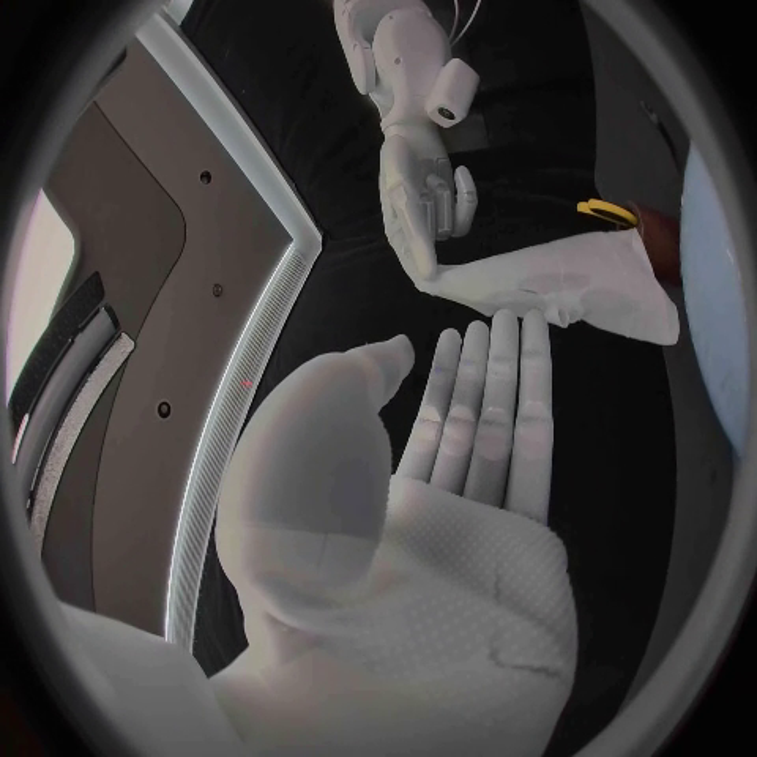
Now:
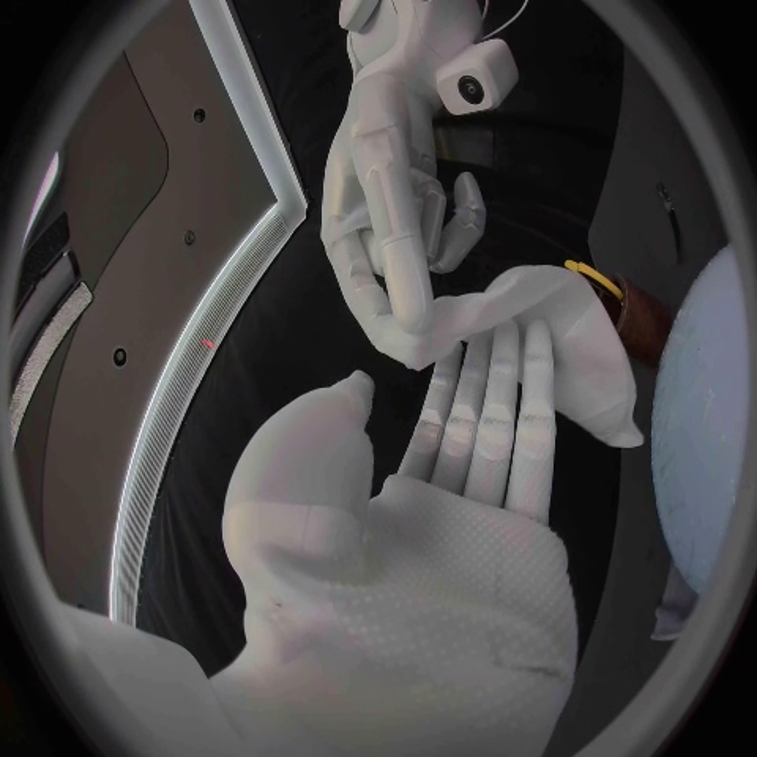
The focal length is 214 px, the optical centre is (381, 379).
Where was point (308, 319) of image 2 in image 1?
[340, 341]
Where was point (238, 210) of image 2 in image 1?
[258, 256]
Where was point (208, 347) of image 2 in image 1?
[249, 387]
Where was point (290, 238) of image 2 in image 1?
[311, 272]
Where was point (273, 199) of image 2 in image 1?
[289, 239]
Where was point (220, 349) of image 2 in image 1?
[259, 387]
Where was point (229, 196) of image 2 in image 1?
[247, 245]
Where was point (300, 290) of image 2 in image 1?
[328, 316]
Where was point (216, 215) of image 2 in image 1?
[238, 264]
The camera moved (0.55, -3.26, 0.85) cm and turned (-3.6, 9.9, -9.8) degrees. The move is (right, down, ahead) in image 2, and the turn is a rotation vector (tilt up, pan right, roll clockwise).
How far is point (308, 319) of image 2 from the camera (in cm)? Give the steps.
In image 1: (340, 341)
Lens distortion: too large to triangulate
Depth by eye ~ 97.0 cm
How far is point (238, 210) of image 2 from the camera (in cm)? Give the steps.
In image 1: (258, 256)
Lens distortion: too large to triangulate
Depth by eye ~ 98.2 cm
